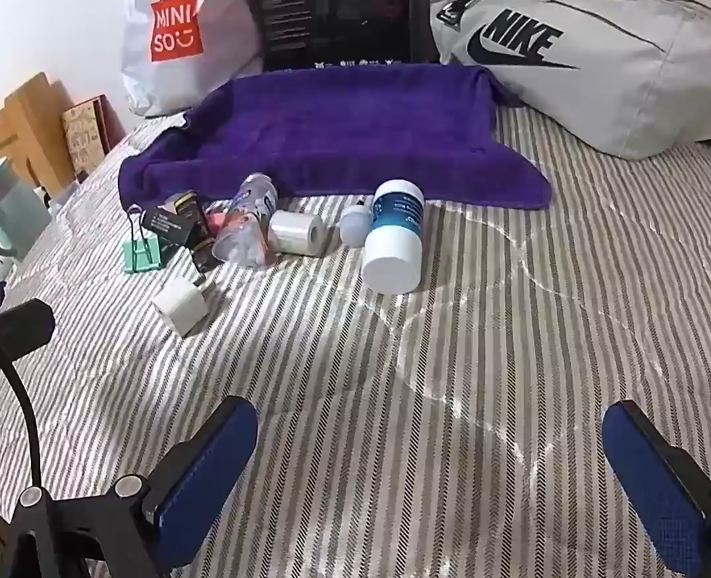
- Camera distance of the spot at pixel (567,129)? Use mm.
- 343mm
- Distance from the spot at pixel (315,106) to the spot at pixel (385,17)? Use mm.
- 150mm
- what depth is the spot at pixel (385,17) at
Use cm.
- 42.7cm
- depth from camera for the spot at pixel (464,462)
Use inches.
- 7.0in
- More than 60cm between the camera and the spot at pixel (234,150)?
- No
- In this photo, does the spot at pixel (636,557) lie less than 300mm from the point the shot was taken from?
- Yes
